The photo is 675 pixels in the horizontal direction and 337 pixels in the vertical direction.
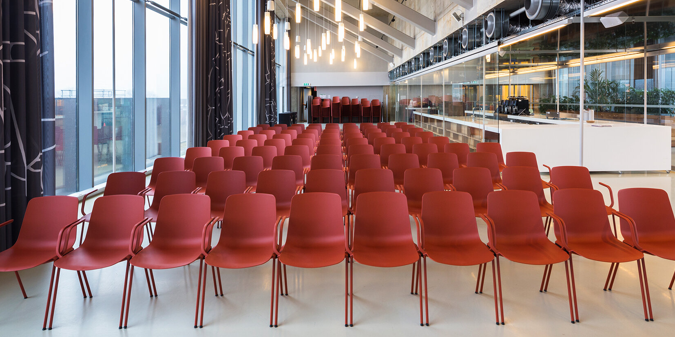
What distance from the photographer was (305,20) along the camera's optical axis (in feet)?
85.1

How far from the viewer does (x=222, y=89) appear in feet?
37.8

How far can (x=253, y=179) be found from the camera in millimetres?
5852

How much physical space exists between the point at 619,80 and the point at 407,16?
658 cm

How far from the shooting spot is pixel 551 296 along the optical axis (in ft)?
11.2

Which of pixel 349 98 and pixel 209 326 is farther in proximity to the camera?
pixel 349 98

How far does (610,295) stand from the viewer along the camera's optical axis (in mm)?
3408

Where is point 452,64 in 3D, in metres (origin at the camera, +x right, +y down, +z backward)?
(3.15, -2.87, -12.66)

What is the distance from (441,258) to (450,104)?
10198 millimetres

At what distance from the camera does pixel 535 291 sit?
3.50 metres

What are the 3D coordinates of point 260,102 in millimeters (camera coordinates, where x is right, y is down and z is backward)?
(-2889, -2496, -17555)

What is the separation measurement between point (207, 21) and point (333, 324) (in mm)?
9383

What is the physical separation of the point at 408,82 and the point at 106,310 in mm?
17728

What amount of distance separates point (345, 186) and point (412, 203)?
2.27ft

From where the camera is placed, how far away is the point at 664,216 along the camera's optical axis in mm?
3515

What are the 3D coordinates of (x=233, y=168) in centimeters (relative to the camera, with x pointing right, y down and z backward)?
(-131, 0, -587)

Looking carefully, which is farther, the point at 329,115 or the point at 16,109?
the point at 329,115

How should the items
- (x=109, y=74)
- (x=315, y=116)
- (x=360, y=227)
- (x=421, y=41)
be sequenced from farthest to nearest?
(x=315, y=116) > (x=421, y=41) > (x=109, y=74) > (x=360, y=227)

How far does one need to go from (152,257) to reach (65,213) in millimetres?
877

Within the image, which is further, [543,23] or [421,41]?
[421,41]

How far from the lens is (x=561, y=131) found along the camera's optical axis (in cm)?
848

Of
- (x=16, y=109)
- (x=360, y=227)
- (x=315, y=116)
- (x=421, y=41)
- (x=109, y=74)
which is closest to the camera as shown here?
(x=360, y=227)

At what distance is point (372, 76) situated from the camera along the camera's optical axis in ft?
88.1
